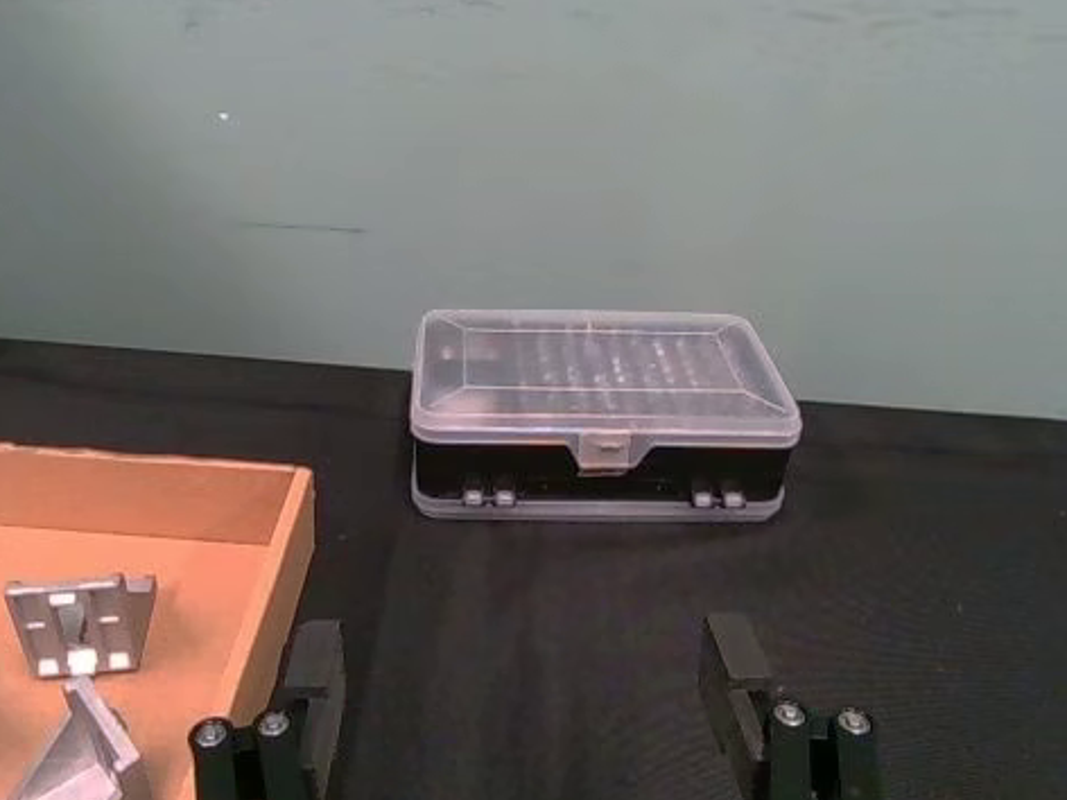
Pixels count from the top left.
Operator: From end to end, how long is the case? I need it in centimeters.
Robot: About 15.6 cm, I think.
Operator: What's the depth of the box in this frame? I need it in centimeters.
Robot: About 34.6 cm.
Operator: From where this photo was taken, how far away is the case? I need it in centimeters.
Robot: 35.6 cm.
